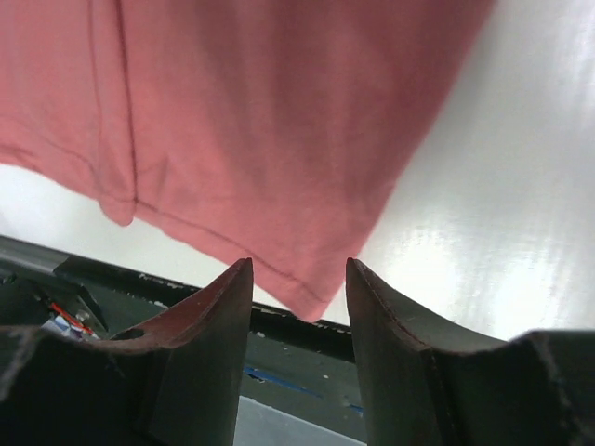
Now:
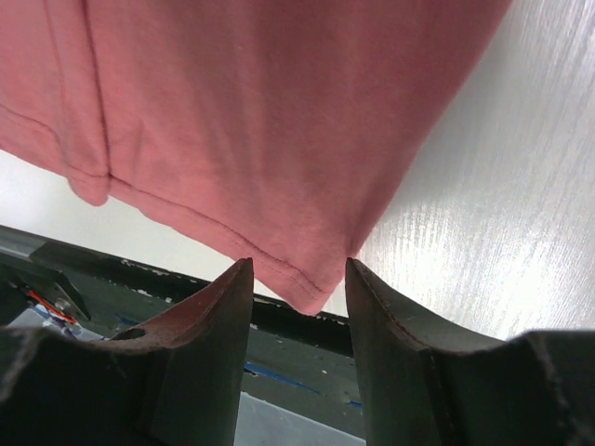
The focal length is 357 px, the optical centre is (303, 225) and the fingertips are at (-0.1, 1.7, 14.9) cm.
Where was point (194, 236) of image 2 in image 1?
[210, 253]
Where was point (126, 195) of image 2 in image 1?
[150, 217]
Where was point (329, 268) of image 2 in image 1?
[327, 280]
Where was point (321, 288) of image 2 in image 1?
[320, 298]
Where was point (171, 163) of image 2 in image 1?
[191, 190]
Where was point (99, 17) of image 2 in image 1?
[137, 74]
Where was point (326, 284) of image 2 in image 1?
[325, 295]
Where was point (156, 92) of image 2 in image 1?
[183, 134]
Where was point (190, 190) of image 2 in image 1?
[207, 212]
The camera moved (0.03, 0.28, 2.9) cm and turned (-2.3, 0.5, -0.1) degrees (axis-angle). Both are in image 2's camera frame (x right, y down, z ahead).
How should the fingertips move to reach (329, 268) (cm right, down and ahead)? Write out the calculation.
Same point in image 1: (327, 280)
Lens distortion: small
Corrected for the turn = (327, 280) rotated by (2.3, -0.5, 0.1) degrees = (324, 265)
Shift in x = 324 - 329 = -5 px, too small to triangulate
Depth: about 16.4 cm
Right of the camera = (x - centre x) * depth / focal length = (329 - 303) * 16.4 / 357 = 1.2 cm
Down from the camera = (y - centre y) * depth / focal length = (268 - 225) * 16.4 / 357 = 2.0 cm
Offset = (right, down, depth) - fingertips = (1.2, 2.0, 16.4) - (-0.1, 1.7, 14.9) = (1.3, 0.3, 1.5) cm
Would closing now pinch that exact spot? maybe
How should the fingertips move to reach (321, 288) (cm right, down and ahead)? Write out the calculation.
Same point in image 1: (320, 298)
Lens distortion: small
Corrected for the turn = (320, 298) rotated by (2.3, -0.5, 0.1) degrees = (317, 283)
Shift in y = 283 - 288 = -5 px, too small to triangulate
Depth: about 17.5 cm
Right of the camera = (x - centre x) * depth / focal length = (321 - 303) * 17.5 / 357 = 0.9 cm
Down from the camera = (y - centre y) * depth / focal length = (288 - 225) * 17.5 / 357 = 3.1 cm
Offset = (right, down, depth) - fingertips = (0.9, 3.1, 17.5) - (-0.1, 1.7, 14.9) = (1.0, 1.4, 2.6) cm
Would closing now pinch that exact spot? no
